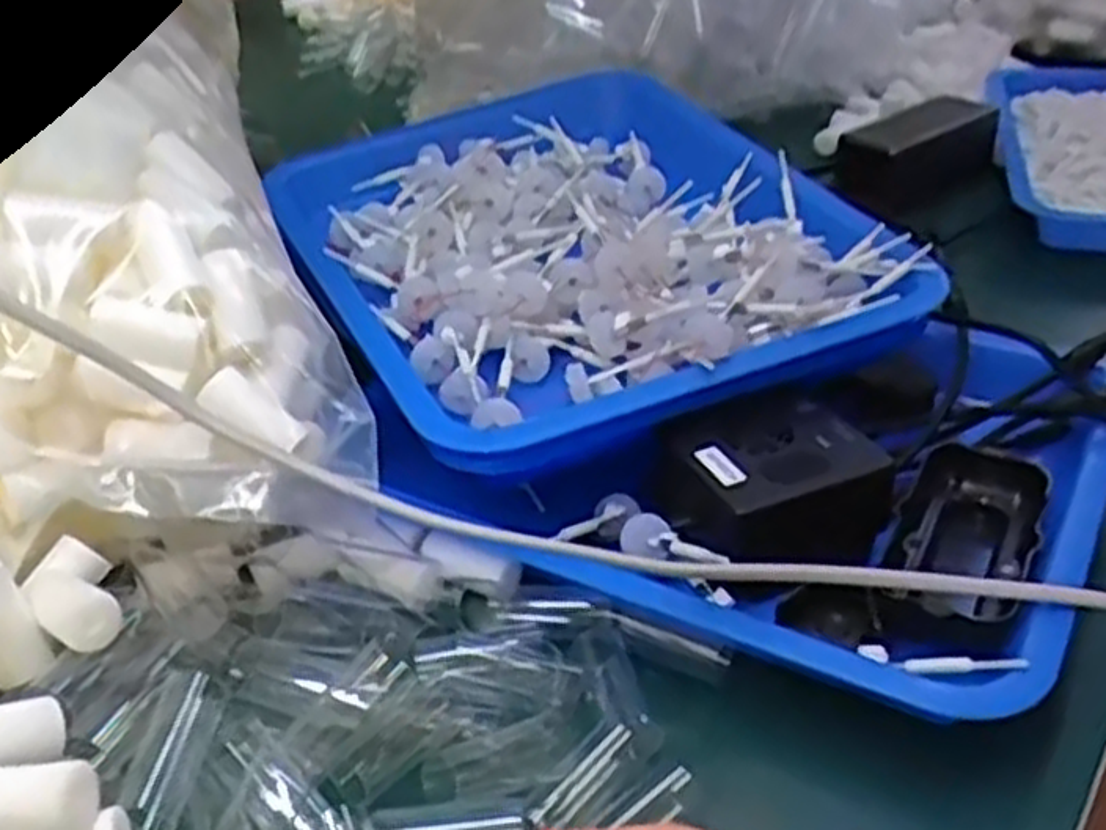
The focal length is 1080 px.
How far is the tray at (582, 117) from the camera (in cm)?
56.7
